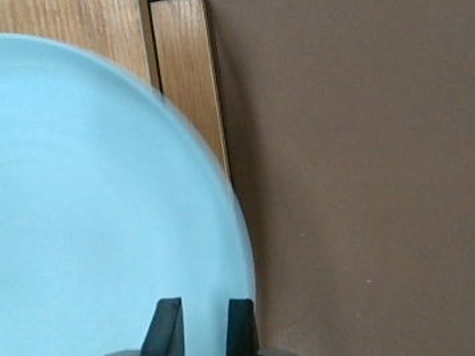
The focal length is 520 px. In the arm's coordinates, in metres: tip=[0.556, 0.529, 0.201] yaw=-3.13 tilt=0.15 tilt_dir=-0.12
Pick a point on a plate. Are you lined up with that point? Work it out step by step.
Plate: pixel (11, 198)
Going straight down, the gripper lands at: (212, 308)
Gap right in the image ≈ -0.081 m
Gap up in the image ≈ 0.035 m
Image right, in the arm's axes = (cos(yaw), sin(yaw)) = (cos(-3.13), sin(-3.13)) = (-1.000, -0.012)
Image up, in the arm's axes = (-sin(yaw), cos(yaw)) = (0.012, -1.000)
Move = gap right × image right + gap up × image up = -0.081 × (-1.000, -0.012) + 0.035 × (0.012, -1.000) = (0.081, -0.034) m
Goal = tip + move = (0.556, 0.529) + (0.081, -0.034) = (0.637, 0.495) m
Distance to move = √(0.081² + (-0.034)²) = 0.088 m
Lined up (within 0.02 m)? 0.088 ≥ 0.02, so no
